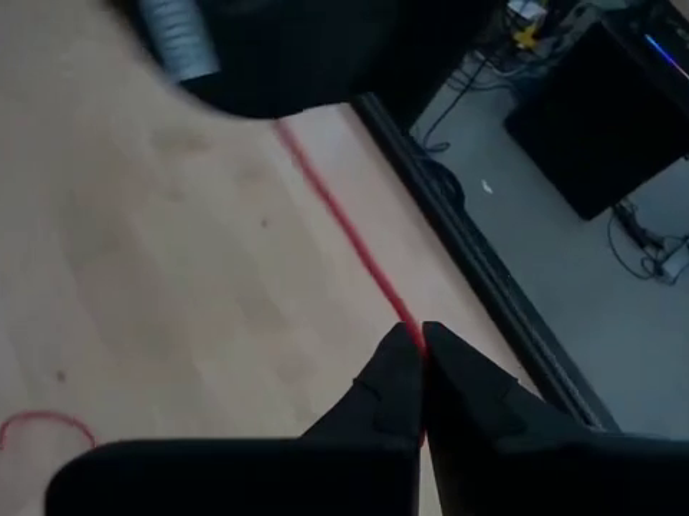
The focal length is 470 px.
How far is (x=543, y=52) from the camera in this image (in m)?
2.34

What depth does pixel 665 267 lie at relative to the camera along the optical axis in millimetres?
2101

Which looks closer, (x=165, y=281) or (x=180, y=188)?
(x=165, y=281)

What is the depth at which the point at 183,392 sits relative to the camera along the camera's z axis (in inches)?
11.76

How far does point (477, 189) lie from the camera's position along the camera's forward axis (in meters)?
1.83

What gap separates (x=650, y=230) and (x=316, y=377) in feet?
8.06

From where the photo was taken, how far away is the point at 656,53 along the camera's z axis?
178.4 cm

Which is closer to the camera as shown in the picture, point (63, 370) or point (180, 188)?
point (63, 370)

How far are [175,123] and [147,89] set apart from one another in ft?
0.13

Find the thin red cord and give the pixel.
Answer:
(336, 215)

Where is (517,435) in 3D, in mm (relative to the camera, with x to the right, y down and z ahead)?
(21, 22, 56)

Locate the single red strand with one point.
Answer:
(394, 295)

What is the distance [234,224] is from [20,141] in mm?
153

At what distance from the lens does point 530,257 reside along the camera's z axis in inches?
69.79

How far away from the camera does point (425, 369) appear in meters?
0.08

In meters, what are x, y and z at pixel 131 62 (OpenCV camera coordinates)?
(-0.182, -0.168, 0.409)

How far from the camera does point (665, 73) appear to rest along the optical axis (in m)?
1.72

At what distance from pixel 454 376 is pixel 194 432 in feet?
0.84

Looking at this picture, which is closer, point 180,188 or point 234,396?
point 234,396
